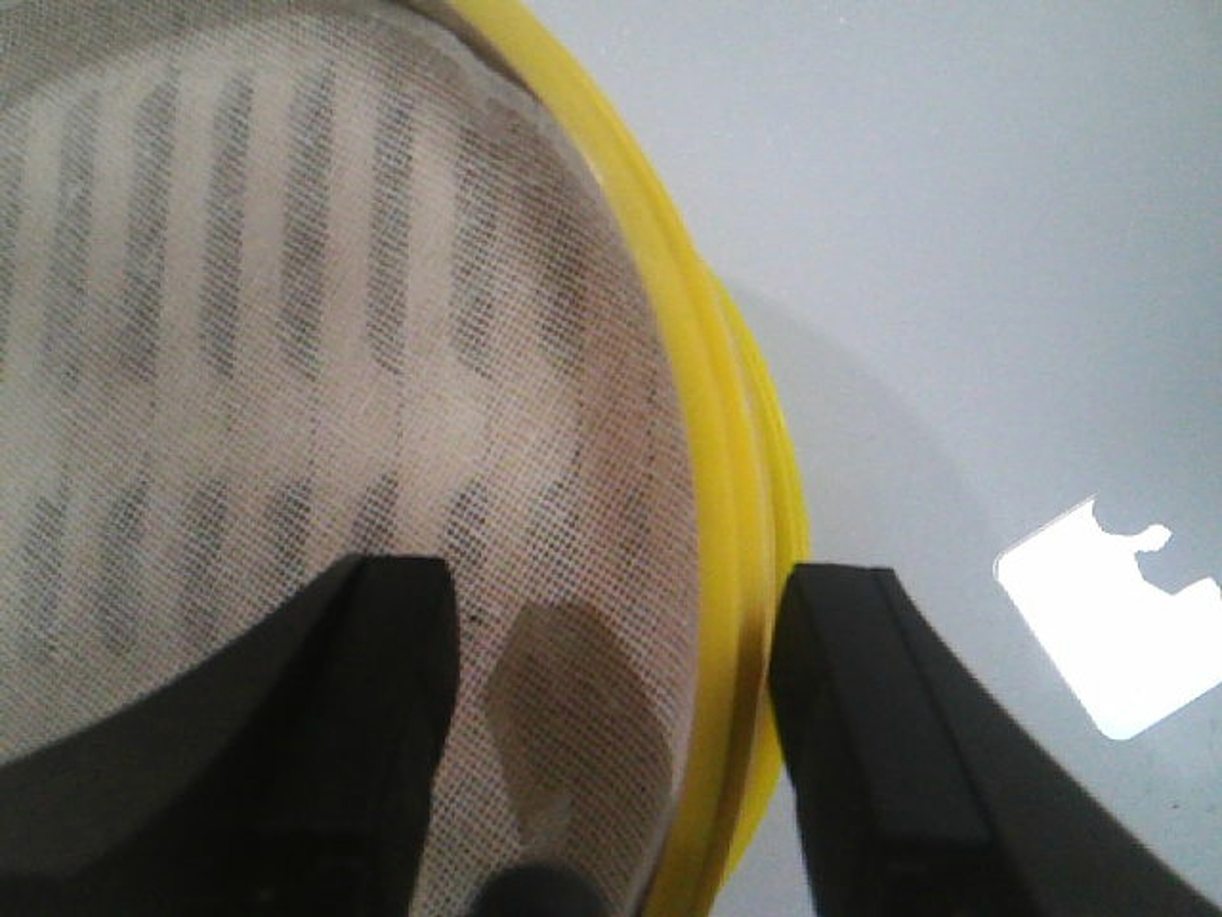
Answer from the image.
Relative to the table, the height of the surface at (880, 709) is 156 millimetres.
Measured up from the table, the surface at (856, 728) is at 158 millimetres.
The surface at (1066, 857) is 173 millimetres above the table.
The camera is 244 millimetres above the table.
